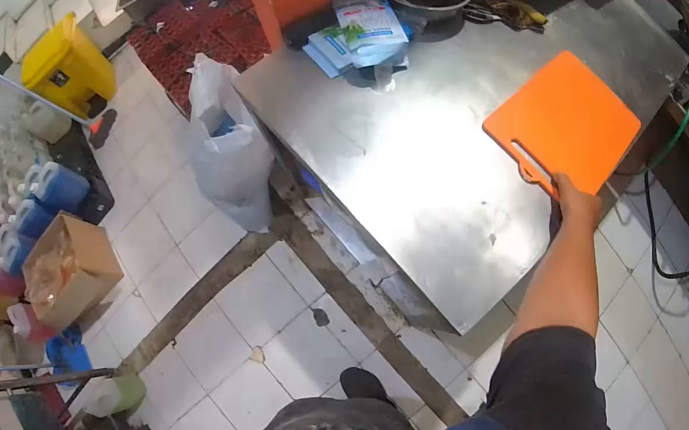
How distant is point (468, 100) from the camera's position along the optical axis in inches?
25.20

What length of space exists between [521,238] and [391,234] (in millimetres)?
224

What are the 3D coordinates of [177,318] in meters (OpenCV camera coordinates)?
(-0.742, 0.434, 1.417)

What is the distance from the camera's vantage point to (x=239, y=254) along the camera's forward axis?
147.0 cm

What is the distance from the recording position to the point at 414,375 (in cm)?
127.9

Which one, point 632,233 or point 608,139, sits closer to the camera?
point 608,139

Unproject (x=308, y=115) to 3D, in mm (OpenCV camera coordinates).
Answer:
(-68, -189, 659)

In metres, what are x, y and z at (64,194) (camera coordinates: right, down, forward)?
(-1.321, -0.145, 1.313)

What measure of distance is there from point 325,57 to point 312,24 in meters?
0.087

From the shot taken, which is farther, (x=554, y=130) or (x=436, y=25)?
(x=436, y=25)

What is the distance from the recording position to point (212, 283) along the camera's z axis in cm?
143.7

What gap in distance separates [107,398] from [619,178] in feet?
8.239

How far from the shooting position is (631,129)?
1.973 feet

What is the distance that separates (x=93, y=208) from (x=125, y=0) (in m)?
1.029

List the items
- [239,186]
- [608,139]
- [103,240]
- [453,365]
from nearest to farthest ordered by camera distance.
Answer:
[608,139]
[239,186]
[453,365]
[103,240]

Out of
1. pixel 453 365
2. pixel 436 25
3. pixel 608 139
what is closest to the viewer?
pixel 608 139

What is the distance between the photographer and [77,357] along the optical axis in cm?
130.5

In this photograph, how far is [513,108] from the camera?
0.619 metres

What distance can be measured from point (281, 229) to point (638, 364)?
5.884ft

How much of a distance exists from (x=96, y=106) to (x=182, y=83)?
3.136 feet

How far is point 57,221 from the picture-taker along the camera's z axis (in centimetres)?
127.5

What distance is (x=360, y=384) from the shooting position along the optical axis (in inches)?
49.86
